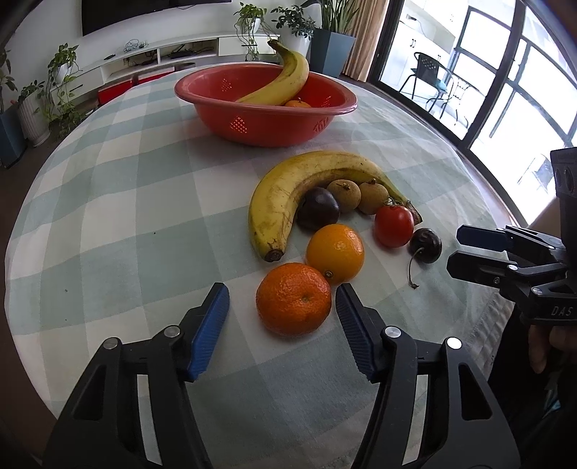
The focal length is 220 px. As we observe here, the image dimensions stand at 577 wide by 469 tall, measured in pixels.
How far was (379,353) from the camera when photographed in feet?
0.216

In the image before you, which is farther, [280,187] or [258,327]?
[280,187]

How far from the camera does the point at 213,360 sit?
10.1 cm

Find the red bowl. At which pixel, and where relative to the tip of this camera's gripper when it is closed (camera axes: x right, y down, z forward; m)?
(260,126), offset (-0.017, -0.121, 0.038)

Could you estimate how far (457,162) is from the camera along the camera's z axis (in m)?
0.277

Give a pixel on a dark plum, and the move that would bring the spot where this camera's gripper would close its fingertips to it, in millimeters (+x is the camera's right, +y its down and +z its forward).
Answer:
[318, 213], offset (25, -46, 17)

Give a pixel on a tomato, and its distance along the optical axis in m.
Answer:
(394,225), 0.145 m

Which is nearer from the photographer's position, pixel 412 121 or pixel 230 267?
pixel 230 267

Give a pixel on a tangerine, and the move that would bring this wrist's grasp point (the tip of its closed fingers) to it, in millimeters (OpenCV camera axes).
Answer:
[293, 299], offset (6, -3, -32)

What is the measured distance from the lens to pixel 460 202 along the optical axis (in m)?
0.217

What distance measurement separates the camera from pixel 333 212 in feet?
0.488

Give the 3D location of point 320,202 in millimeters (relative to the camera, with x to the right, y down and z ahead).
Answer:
(27, -19, 148)

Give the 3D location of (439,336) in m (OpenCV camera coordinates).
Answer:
(0.113, 0.075, 0.116)

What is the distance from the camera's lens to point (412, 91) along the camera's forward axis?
6.282ft

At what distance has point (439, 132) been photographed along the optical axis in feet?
5.285

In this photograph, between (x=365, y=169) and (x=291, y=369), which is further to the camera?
(x=365, y=169)

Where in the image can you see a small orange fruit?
(298, 104)

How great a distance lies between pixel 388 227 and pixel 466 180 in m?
0.252

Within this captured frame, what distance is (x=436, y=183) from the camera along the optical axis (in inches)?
9.00

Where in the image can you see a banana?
(285, 190)

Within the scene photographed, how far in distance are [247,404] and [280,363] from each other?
0.098 feet

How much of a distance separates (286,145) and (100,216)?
0.181 m

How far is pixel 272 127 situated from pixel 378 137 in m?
0.173
